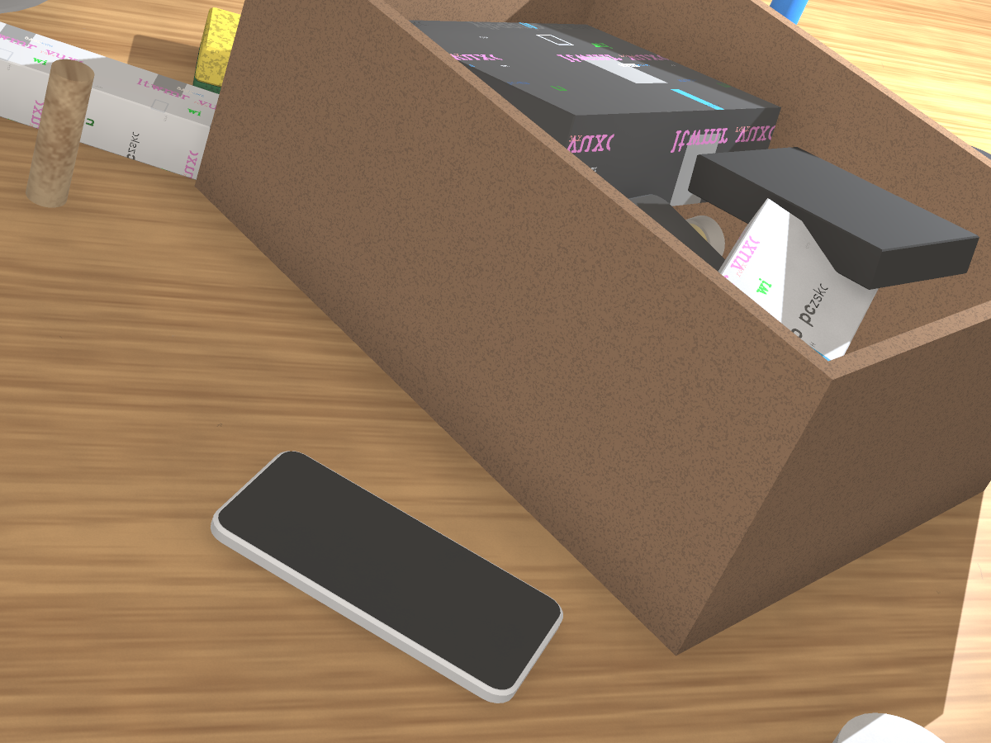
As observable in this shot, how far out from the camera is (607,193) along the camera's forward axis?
0.758 meters

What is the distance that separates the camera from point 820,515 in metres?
0.802

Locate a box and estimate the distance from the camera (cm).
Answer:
[838, 215], 87.5 cm

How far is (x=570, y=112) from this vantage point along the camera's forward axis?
85.9 centimetres

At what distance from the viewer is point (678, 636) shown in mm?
783

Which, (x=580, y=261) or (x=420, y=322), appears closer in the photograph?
(x=580, y=261)

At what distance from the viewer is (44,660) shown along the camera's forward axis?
66.0 cm

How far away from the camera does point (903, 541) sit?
0.925 metres

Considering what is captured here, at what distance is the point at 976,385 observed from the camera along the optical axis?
84.3cm

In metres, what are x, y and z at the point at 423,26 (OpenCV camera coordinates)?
(-0.042, -0.198, 0.961)

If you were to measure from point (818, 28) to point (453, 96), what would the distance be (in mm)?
815

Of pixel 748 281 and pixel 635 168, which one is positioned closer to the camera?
pixel 748 281

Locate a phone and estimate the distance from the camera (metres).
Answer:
(390, 574), 0.753 metres

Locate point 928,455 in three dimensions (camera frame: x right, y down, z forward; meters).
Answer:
(0.224, 0.043, 0.865)

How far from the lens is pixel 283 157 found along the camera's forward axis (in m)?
0.910

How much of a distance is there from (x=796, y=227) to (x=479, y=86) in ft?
0.617

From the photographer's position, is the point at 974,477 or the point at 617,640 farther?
the point at 974,477

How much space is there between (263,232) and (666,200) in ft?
0.752

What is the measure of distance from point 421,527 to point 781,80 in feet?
1.324
